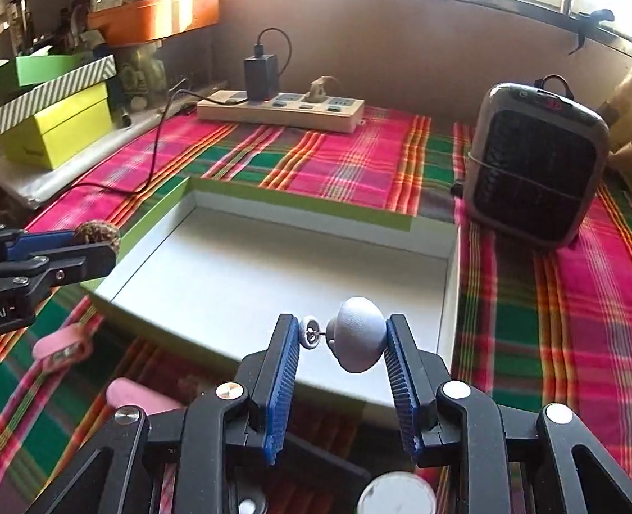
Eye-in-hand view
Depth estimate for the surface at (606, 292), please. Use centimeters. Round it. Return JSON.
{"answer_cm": 23}
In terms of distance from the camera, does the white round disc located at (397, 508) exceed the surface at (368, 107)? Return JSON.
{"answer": false}
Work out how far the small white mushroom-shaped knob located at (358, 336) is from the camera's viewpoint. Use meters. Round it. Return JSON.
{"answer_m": 0.10}
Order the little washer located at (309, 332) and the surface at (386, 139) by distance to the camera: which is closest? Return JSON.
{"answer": "little washer located at (309, 332)"}
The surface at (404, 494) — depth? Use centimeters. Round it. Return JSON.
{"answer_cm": 12}
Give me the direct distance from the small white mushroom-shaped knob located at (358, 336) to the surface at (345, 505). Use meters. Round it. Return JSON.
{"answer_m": 0.11}
